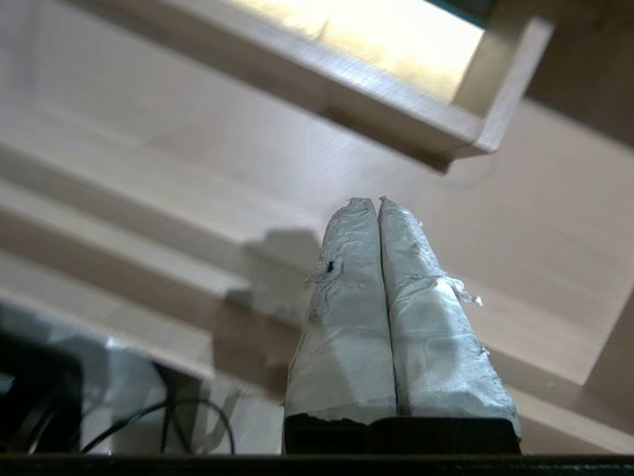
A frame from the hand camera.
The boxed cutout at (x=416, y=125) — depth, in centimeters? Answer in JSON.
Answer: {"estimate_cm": 34.1}
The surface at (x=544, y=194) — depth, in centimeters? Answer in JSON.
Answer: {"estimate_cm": 43.9}
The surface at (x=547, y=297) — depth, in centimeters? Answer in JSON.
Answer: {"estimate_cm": 45.2}
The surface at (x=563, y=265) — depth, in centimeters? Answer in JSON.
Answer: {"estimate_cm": 44.7}
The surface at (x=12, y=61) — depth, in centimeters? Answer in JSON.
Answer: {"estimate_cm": 41.9}
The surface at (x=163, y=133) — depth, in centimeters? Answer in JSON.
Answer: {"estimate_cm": 43.0}
